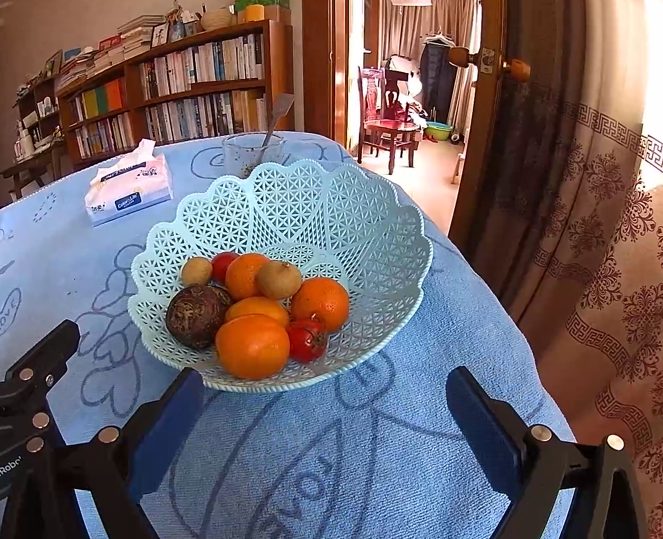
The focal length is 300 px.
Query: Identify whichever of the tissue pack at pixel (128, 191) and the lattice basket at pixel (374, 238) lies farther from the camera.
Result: the tissue pack
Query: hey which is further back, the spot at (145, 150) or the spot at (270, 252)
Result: the spot at (145, 150)
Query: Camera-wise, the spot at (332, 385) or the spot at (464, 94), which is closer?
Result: the spot at (332, 385)
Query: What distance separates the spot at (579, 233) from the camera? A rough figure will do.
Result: 559 mm
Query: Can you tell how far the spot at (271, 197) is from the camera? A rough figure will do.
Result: 281 mm
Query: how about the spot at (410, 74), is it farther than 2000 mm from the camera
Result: yes
